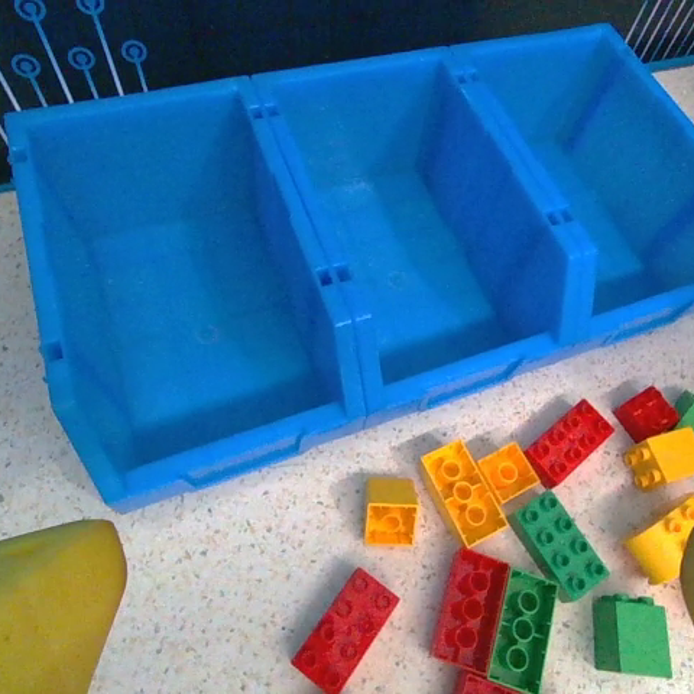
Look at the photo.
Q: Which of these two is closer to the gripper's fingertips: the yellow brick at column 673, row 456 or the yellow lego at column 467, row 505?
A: yellow lego
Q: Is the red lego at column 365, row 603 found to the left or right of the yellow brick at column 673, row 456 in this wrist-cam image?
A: left
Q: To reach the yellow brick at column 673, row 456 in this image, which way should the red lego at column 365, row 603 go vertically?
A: up
